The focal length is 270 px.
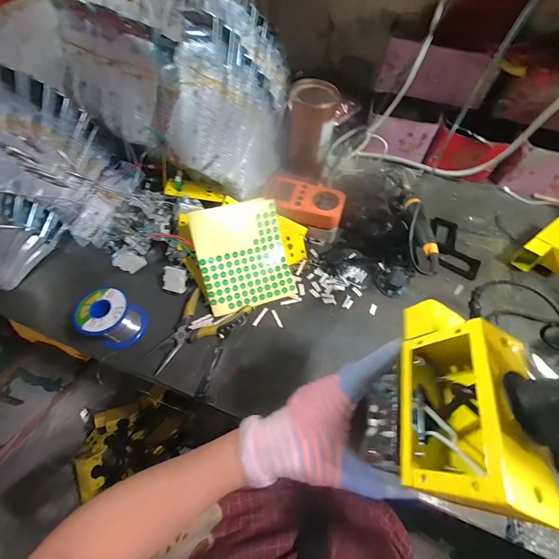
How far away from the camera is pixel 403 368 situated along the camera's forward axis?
207 millimetres

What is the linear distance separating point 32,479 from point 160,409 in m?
0.540

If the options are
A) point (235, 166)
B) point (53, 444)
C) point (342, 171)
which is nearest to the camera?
point (235, 166)

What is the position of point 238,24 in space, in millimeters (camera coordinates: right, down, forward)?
(-66, -413, 442)

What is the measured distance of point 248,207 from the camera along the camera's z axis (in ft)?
1.341

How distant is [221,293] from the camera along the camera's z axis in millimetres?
401

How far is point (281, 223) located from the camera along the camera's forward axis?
427 millimetres

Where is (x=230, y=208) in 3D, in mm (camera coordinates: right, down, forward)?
(-71, -104, 399)

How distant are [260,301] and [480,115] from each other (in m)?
0.568

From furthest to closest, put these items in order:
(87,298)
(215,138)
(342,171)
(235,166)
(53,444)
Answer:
(53,444) → (342,171) → (235,166) → (215,138) → (87,298)

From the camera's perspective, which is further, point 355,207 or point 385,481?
point 355,207

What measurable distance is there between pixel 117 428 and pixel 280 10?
1302 millimetres

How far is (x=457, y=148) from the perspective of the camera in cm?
51.3

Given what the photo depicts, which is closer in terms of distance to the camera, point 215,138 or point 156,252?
point 215,138

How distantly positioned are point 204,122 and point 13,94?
0.252 metres

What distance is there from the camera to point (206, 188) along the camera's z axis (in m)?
0.491

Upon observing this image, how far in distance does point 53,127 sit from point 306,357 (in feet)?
1.676

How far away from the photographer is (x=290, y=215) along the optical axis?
16.93 inches

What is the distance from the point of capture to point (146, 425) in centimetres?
93.0

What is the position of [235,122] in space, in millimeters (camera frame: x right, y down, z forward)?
(-67, -237, 410)

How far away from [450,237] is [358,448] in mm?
412

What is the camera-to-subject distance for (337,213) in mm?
427

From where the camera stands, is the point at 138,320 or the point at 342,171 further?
the point at 342,171
